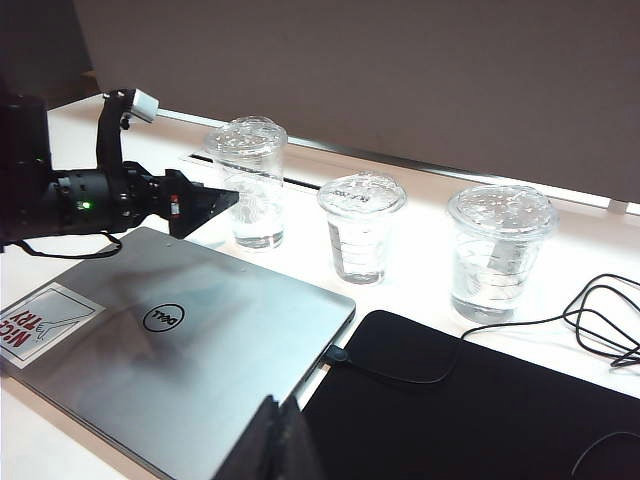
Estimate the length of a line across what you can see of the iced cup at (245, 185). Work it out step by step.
Physical size ~ 16.0 cm
Endpoints: (245, 117), (245, 246)
Size in pixels = 246 - 117 = 129 px
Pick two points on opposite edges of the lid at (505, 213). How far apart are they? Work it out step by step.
Physical size ~ 9.3 cm
Endpoints: (449, 213), (556, 213)
Size in pixels = 556 - 449 = 107 px
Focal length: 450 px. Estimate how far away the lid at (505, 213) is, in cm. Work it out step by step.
Depth = focal length * physical size / size in pixels = 450 * 9.3 / 107 = 39.1 cm
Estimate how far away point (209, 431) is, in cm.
35.4
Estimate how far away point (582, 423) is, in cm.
36.3
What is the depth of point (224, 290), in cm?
49.0
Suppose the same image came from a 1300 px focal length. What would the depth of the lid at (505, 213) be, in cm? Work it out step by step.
Depth = focal length * physical size / size in pixels = 1300 * 9.3 / 107 = 113.0 cm
